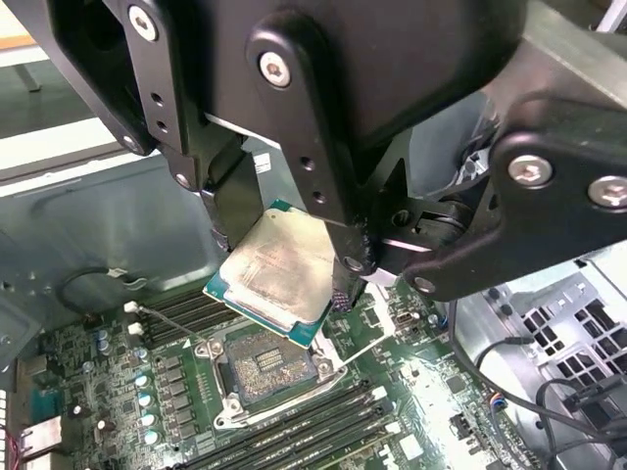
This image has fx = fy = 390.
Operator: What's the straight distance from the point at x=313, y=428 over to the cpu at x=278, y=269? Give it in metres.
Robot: 0.174 metres
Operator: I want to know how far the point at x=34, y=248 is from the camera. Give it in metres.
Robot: 0.242 metres
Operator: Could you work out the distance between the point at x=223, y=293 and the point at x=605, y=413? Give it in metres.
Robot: 0.230 metres
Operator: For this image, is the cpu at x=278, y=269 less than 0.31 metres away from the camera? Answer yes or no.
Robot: Yes
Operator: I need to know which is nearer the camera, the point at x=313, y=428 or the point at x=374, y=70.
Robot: The point at x=374, y=70
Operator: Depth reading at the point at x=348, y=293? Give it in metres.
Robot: 0.134 metres
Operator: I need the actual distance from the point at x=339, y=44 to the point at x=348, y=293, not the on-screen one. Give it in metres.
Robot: 0.089 metres
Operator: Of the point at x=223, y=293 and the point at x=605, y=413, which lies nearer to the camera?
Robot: The point at x=223, y=293
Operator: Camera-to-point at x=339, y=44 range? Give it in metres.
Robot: 0.060 metres
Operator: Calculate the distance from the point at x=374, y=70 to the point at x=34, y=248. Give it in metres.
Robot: 0.262 metres
